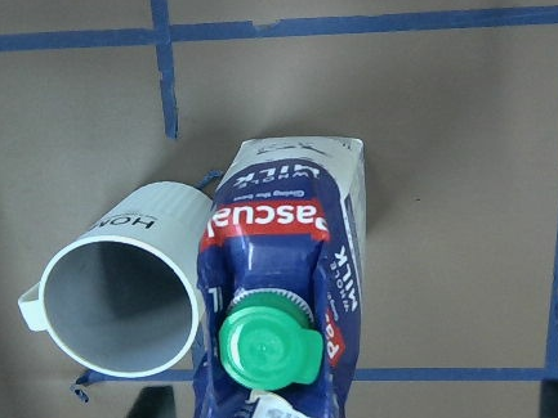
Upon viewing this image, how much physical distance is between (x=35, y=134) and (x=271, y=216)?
235 mm

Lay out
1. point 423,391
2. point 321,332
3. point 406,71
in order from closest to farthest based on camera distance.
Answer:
1. point 321,332
2. point 406,71
3. point 423,391

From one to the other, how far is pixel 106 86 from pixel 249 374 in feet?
0.770

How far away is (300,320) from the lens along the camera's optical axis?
200 mm

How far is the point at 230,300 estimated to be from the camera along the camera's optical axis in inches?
8.21

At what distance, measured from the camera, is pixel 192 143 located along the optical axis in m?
0.378

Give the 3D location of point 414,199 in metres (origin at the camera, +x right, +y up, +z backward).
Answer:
(0.085, 0.006, -0.374)

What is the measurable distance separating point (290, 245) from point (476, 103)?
19.3 cm

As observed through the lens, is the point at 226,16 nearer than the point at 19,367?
Yes

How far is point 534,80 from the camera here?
1.113ft

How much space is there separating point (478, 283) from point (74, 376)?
296mm

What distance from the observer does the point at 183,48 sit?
35.7cm

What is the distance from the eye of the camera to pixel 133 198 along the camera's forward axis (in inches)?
14.36

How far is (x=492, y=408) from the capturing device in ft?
1.383

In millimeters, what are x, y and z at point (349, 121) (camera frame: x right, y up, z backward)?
(43, 53, -361)

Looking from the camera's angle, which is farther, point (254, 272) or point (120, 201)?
point (120, 201)

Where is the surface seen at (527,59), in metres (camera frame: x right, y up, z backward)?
(0.143, 0.086, -0.335)

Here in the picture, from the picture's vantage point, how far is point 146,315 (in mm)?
379

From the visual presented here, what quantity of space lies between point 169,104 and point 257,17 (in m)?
0.077

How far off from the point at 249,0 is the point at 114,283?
192 millimetres

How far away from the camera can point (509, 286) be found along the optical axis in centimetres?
38.7

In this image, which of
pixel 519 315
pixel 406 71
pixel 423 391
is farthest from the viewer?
pixel 423 391

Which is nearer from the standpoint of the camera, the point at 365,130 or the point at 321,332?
the point at 321,332
